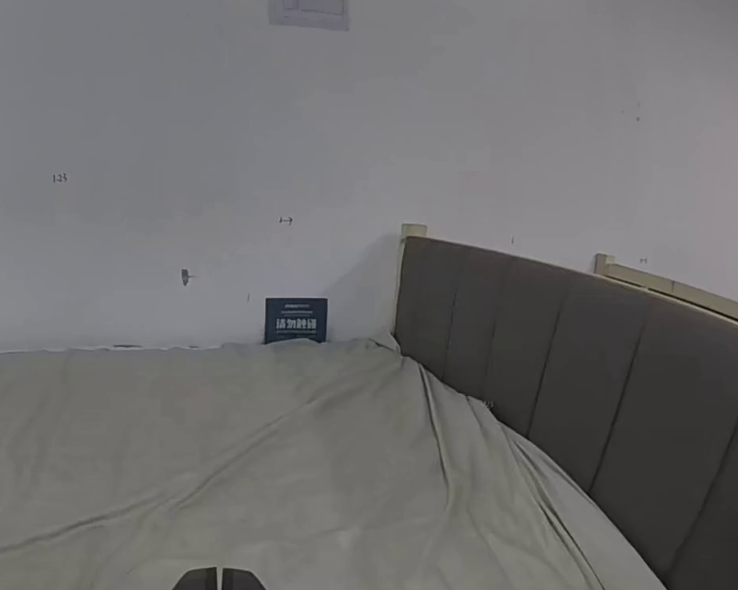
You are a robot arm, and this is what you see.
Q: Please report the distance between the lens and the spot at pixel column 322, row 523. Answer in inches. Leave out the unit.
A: 18.7
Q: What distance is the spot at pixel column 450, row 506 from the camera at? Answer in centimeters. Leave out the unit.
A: 53.2
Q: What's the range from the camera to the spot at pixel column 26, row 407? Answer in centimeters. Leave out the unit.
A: 62.3
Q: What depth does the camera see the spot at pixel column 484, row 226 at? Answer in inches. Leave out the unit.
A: 55.8
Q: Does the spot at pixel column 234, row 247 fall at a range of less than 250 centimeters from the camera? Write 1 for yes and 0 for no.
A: 1
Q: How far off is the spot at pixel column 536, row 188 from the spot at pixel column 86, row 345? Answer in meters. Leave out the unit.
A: 1.467
